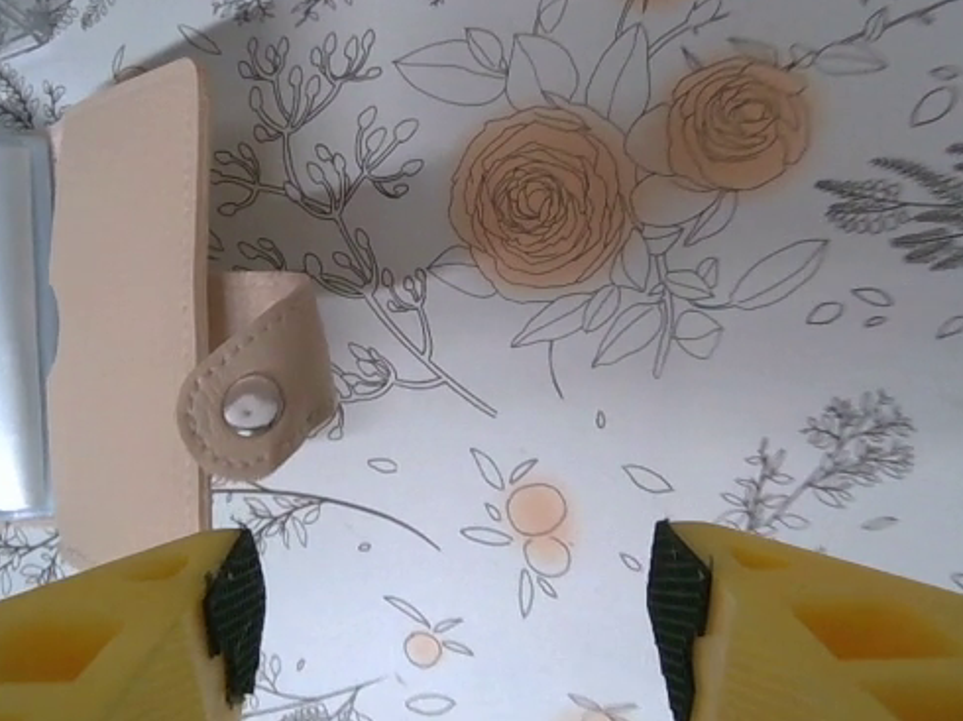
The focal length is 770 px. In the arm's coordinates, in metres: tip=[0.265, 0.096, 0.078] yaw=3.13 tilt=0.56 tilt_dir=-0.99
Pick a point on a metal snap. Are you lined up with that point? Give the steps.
Metal snap: pixel (252, 401)
Where the gripper would land: (567, 443)
Offset right in the picture: about -0.046 m
Offset up in the picture: about 0.014 m
Picture right, in the arm's axes = (cos(yaw), sin(yaw)) = (cos(3.13), sin(3.13)) = (-1.000, 0.012)
Picture up, in the arm's axes = (-sin(yaw), cos(yaw)) = (-0.012, -1.000)
Move = offset right * picture right + offset up * picture up = -0.046 * (-1.000, 0.012) + 0.014 * (-0.012, -1.000) = (0.046, -0.015) m
Goal = tip + move = (0.265, 0.096) + (0.046, -0.015) = (0.311, 0.081) m
Length of the move = sqrt(0.046^2 + (-0.015)^2) = 0.048 m
Lined up (within 0.02 m)? 0.048 >= 0.02, so no
